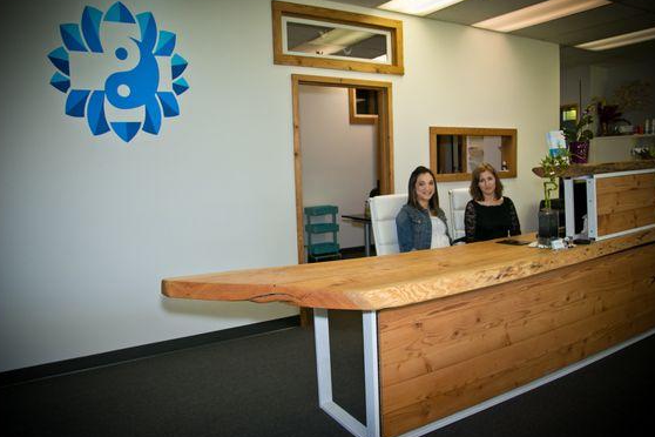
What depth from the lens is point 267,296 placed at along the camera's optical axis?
185cm

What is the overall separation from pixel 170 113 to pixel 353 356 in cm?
219

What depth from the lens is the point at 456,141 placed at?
5.15 m

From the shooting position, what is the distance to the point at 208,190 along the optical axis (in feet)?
11.6

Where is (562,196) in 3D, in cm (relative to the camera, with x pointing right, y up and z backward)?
(145, 13, -290)

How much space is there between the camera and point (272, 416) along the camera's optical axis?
2469 mm

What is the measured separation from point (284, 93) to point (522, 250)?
2.25 meters

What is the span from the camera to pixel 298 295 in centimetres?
182

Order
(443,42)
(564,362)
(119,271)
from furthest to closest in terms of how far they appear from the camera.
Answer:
(443,42)
(119,271)
(564,362)

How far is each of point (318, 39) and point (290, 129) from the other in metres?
1.82

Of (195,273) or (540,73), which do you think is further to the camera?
(540,73)

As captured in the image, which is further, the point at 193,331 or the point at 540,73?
the point at 540,73

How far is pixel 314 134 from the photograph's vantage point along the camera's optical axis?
680 cm

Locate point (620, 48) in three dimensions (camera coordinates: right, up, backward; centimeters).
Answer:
(388, 225, -622)

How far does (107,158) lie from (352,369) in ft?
7.22

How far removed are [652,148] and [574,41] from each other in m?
1.80

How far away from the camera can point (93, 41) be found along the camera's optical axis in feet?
10.2

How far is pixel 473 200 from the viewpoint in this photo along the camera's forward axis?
11.6 feet

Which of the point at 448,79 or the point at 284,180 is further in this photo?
the point at 448,79

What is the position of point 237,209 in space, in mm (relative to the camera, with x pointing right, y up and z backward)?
(-714, 70, -3675)

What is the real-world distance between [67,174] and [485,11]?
3.93 metres

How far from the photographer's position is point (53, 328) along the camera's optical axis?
308 centimetres

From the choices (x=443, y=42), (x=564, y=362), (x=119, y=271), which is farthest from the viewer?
(x=443, y=42)
